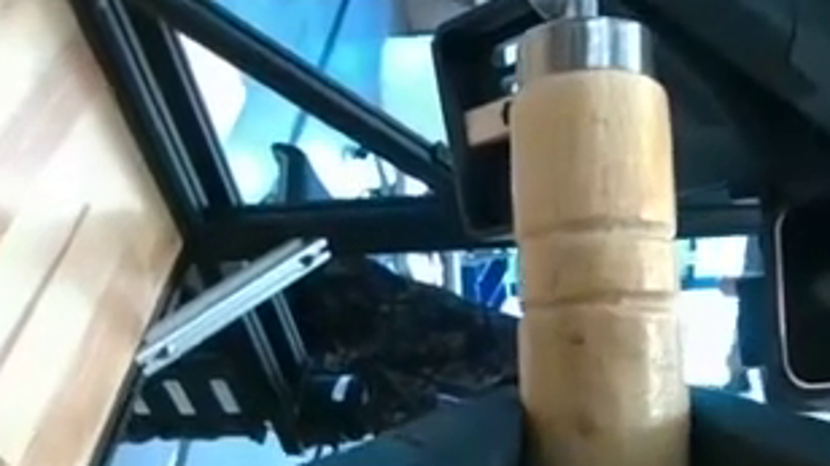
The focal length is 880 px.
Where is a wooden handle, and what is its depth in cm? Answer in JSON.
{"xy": [591, 125], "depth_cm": 9.3}
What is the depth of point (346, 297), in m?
1.620
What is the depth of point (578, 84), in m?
0.094
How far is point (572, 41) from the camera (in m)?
0.096
